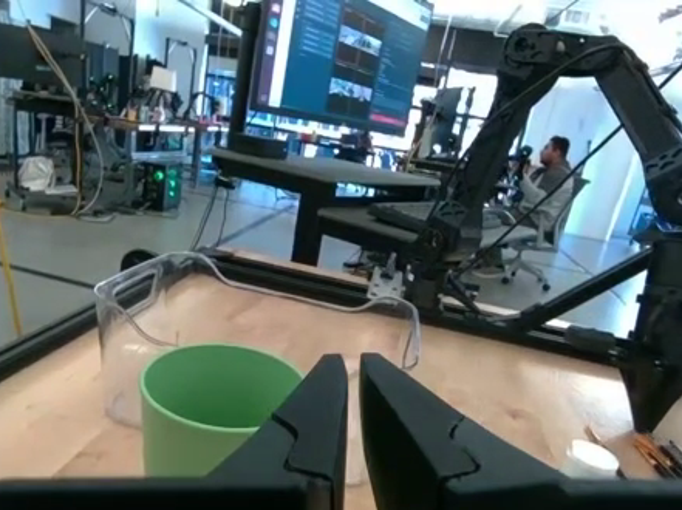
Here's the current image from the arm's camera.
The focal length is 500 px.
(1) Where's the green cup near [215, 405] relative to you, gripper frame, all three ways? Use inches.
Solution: 2.4 inches to the left / 4.3 inches down / 5.9 inches forward.
